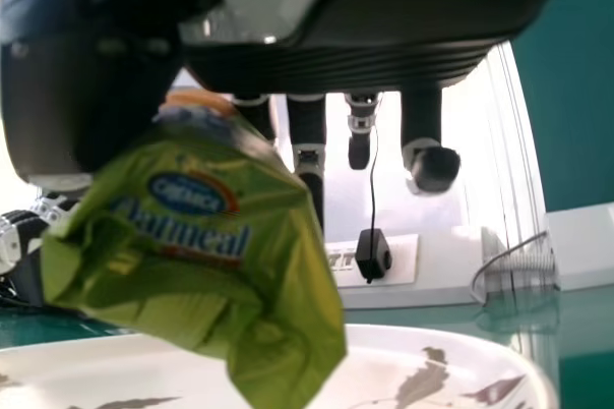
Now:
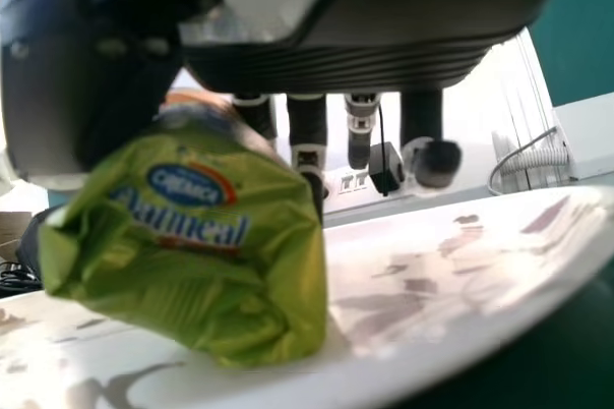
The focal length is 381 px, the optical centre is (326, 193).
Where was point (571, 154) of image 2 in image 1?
[557, 262]
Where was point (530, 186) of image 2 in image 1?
[513, 287]
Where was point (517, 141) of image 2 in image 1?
[506, 242]
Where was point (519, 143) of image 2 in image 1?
[508, 244]
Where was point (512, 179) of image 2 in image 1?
[497, 279]
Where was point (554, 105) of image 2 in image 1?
[548, 210]
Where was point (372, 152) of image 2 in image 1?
[361, 236]
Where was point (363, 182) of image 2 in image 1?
[349, 263]
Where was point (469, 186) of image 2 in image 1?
[451, 285]
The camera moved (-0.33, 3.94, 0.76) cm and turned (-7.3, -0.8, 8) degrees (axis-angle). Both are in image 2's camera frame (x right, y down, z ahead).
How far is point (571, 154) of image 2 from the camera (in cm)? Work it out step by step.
In image 1: (557, 262)
Lens distortion: too large to triangulate
Depth by eye ≈ 39.8 cm
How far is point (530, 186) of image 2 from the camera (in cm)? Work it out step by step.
In image 1: (513, 287)
Lens distortion: too large to triangulate
Depth by eye ≈ 47.5 cm
